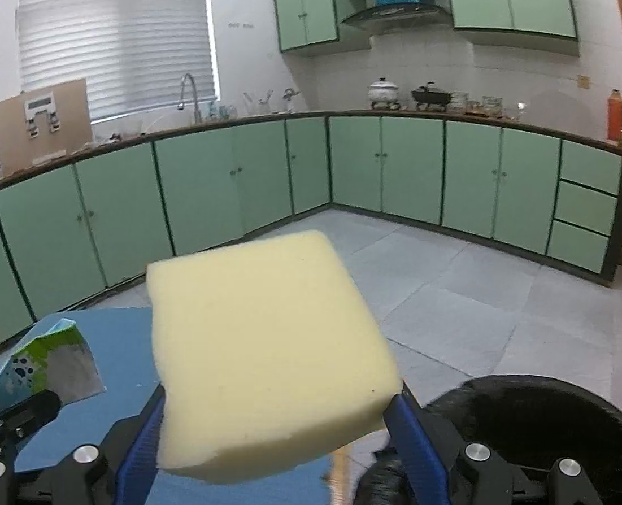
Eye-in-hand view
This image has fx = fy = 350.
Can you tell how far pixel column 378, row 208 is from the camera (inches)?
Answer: 97.5
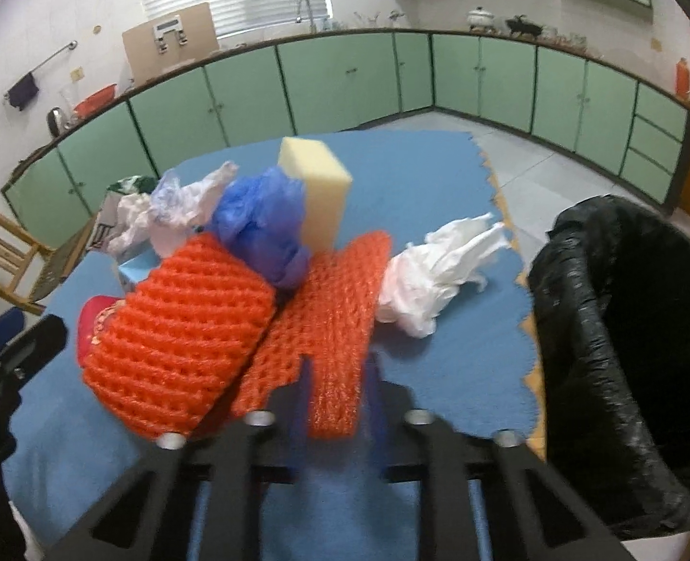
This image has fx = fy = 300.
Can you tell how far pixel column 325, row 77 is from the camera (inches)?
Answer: 60.8
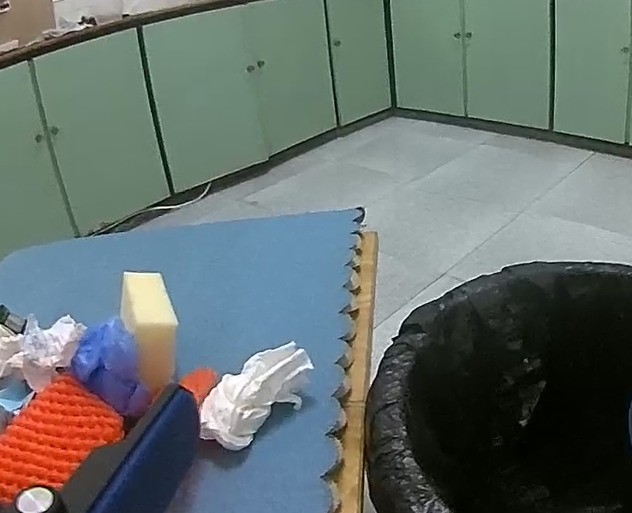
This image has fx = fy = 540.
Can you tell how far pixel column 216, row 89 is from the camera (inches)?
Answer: 81.4
